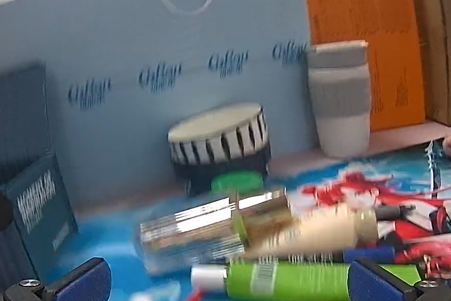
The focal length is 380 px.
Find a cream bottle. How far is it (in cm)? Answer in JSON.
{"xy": [328, 230], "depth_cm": 26.3}
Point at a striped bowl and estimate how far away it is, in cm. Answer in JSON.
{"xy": [221, 143], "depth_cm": 37.2}
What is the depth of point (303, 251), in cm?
26.2
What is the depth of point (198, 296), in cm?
26.1
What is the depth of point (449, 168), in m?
0.387
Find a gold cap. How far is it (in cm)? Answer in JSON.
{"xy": [206, 235], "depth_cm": 28.1}
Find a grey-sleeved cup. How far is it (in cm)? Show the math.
Pixel: (340, 103)
Endpoints: (310, 103), (371, 98)
Span in the image = sqrt((371 - 310)^2 + (103 - 98)^2) = 61 px
Physical span ≈ 7.9 cm
Distance from the camera = focal length * physical span / span in the image = 380 * 7.9 / 61 = 49.2 cm
